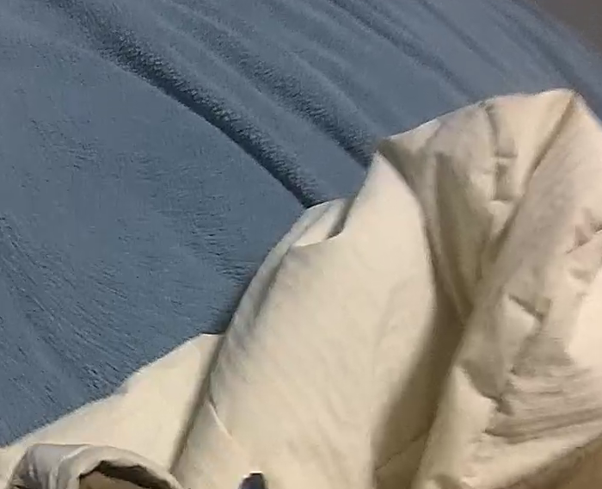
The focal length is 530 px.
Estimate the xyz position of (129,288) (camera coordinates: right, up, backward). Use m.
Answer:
(-0.070, -0.017, -0.212)

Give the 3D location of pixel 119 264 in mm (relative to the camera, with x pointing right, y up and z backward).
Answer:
(-76, -7, -215)

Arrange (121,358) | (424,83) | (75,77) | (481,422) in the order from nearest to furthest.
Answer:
(481,422) → (121,358) → (75,77) → (424,83)

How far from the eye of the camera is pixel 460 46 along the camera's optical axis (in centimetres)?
54.9

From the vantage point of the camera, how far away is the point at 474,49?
1.878ft

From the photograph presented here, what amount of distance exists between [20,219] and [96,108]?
0.264 feet

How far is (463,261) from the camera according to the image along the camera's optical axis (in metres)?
0.185

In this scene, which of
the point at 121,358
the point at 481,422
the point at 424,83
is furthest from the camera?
the point at 424,83

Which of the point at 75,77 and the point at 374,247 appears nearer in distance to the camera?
the point at 374,247

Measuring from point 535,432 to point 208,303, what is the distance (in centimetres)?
14.0

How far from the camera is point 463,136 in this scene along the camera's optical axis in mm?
196

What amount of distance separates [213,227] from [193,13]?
18.4 cm

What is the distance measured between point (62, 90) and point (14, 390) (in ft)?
0.535

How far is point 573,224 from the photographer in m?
0.160

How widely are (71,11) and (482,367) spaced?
0.304m

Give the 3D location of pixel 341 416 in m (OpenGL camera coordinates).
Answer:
(0.014, -0.054, -0.165)

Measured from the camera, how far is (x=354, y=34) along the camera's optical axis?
41.4 centimetres

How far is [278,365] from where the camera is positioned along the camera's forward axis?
164 millimetres

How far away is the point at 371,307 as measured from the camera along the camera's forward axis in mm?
179

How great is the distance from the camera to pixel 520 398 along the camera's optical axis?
153mm

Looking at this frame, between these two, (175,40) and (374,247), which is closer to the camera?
(374,247)

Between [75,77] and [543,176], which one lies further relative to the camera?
[75,77]

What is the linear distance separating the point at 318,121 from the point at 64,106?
15.0 centimetres
